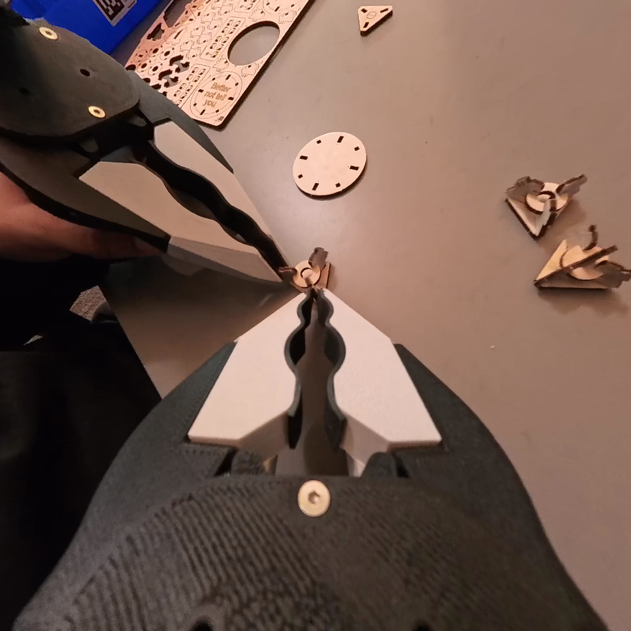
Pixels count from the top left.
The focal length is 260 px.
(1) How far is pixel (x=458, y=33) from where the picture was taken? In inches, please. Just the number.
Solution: 7.5
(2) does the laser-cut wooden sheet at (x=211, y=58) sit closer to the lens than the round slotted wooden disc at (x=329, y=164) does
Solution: no
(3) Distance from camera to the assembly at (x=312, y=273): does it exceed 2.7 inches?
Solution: yes
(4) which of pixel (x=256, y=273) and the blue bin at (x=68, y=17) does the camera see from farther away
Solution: blue bin at (x=68, y=17)
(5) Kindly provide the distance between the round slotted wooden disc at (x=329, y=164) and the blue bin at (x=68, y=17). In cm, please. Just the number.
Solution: 34.6
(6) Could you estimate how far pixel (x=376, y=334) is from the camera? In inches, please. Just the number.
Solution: 3.9
